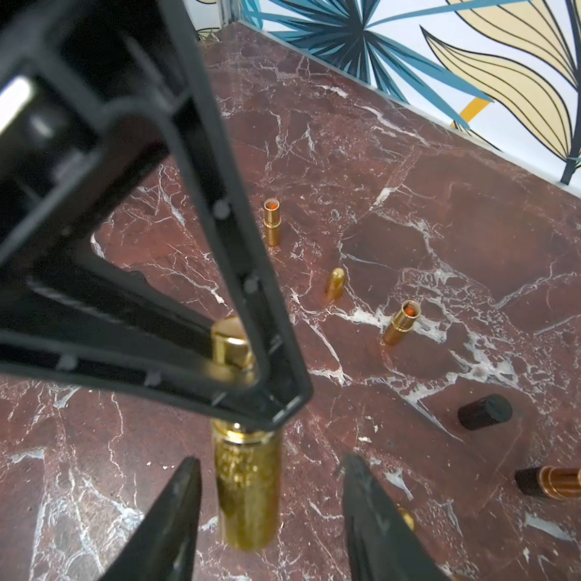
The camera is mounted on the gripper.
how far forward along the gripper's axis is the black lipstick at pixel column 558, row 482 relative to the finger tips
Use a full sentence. Only counting the approach direction, the black lipstick at pixel column 558, row 482 is forward of the fingertip plane by 88 mm.
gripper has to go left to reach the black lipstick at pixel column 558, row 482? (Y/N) N
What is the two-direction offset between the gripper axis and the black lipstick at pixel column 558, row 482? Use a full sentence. Move the gripper 205 mm to the right and 132 mm down.
